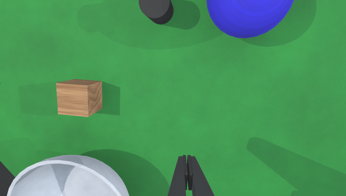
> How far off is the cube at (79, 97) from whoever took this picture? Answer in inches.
Around 6 inches
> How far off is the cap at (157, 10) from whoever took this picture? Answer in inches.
Around 6 inches
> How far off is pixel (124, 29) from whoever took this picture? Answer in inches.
Around 7 inches
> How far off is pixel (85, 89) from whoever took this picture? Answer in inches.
Around 6 inches
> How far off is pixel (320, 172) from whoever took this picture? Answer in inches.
Around 7 inches
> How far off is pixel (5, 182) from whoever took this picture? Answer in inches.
Around 40 inches
